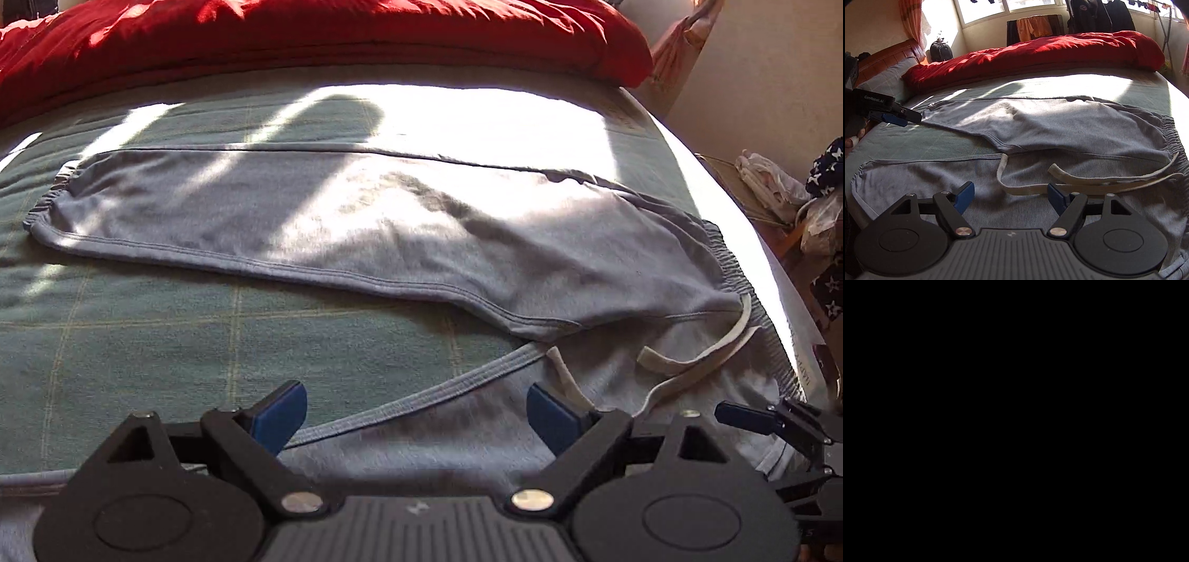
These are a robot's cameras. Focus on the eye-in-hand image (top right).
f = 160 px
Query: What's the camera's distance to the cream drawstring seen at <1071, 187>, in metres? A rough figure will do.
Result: Roughly 0.21 metres from the viewpoint.
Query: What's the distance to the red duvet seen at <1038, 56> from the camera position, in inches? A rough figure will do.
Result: The red duvet seen at <1038, 56> sits about 27 inches away.
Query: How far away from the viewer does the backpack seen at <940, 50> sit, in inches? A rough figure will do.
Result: I'd estimate 60 inches.
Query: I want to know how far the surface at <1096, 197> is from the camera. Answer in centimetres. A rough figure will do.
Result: It's roughly 19 centimetres from the lens.
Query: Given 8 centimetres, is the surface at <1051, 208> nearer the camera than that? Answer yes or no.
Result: no
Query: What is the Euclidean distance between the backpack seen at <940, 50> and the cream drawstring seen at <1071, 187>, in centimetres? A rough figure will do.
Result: roughly 202 centimetres
